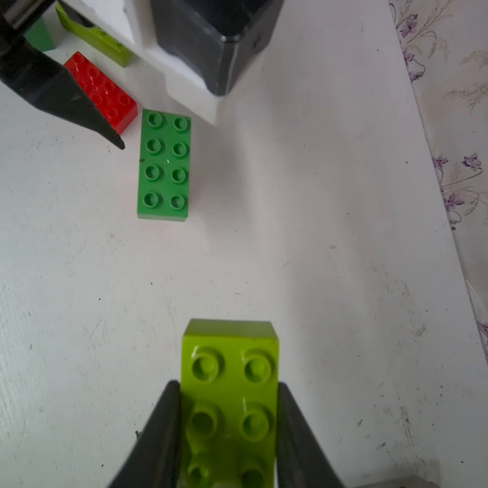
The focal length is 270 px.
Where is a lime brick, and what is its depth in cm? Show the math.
Pixel: (230, 351)
Edges: (181, 403), (276, 406)
Apparent size = √((276 − 181)² + (406 − 403)²) = 95 px
Actual size ≈ 2.8 cm
Depth = focal length × actual size / apparent size = 270 × 2.8 / 95 = 8.0 cm
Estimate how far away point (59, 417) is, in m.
0.232
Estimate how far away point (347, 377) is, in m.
0.310
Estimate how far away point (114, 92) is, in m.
0.245
